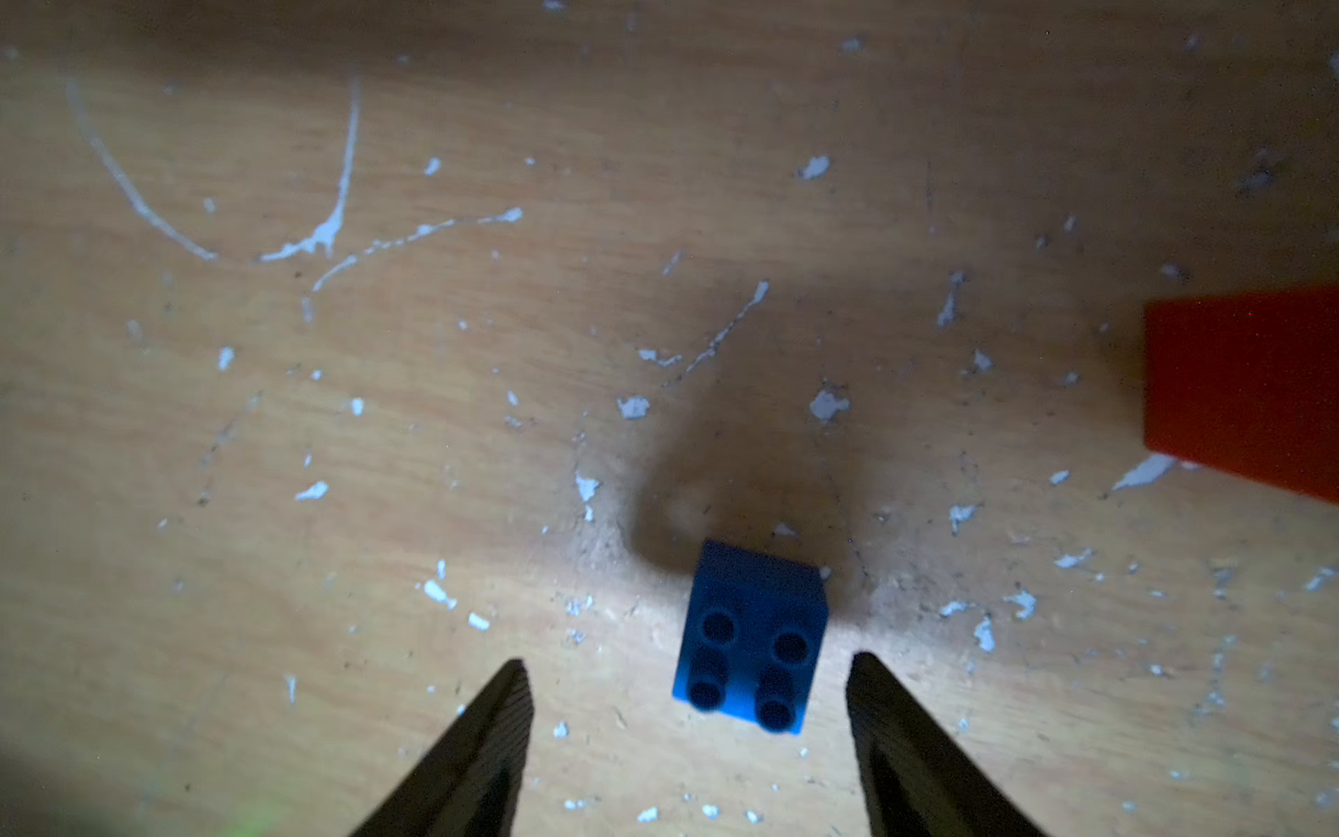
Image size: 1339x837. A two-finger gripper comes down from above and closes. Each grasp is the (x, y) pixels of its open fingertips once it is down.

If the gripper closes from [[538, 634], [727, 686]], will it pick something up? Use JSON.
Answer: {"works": false, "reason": "finger_hits_object"}

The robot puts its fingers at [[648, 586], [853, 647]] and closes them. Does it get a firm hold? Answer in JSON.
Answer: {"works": true}

